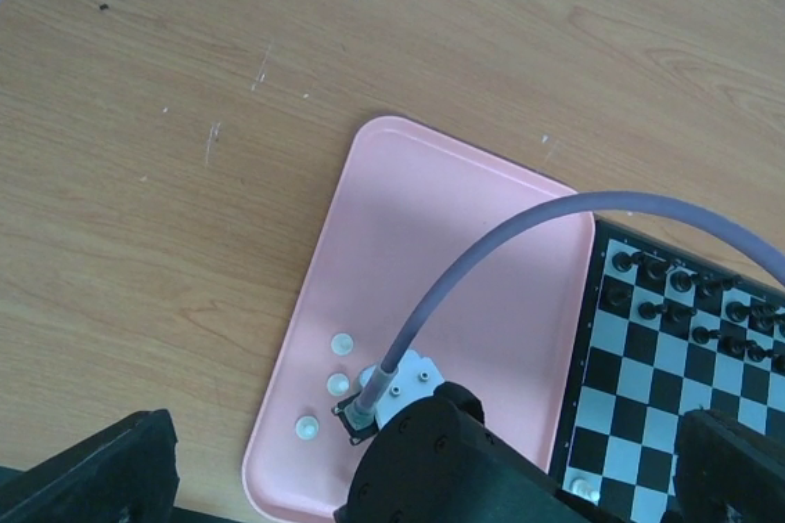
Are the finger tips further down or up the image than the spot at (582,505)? up
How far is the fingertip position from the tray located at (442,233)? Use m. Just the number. 0.343
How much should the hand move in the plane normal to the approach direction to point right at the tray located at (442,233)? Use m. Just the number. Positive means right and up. 0.013, -0.100
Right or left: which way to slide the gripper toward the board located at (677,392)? right
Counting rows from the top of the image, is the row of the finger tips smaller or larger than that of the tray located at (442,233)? larger
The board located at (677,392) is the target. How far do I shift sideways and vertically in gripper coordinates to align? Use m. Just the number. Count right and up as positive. 0.214, -0.231
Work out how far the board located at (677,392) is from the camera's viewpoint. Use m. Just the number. 0.457
